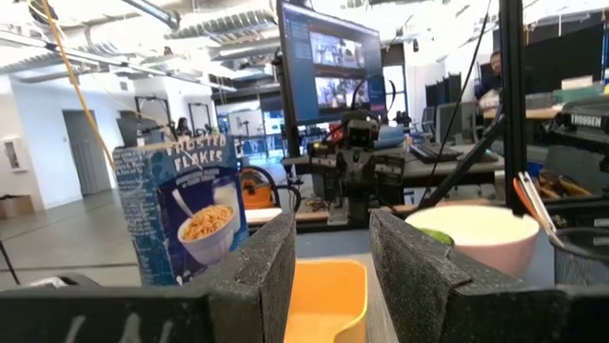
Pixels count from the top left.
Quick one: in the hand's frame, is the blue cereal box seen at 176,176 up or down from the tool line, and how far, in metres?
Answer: down 0.098m
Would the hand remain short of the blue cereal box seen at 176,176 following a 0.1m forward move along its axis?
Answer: yes
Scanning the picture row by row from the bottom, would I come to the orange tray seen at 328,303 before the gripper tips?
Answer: yes
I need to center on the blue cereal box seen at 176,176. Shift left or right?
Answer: left
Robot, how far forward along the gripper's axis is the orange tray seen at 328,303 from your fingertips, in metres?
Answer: approximately 0.240m
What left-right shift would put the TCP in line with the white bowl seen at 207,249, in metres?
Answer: left 0.174m
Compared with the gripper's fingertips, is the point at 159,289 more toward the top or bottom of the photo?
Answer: bottom
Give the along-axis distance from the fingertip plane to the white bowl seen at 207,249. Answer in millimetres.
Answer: approximately 334mm
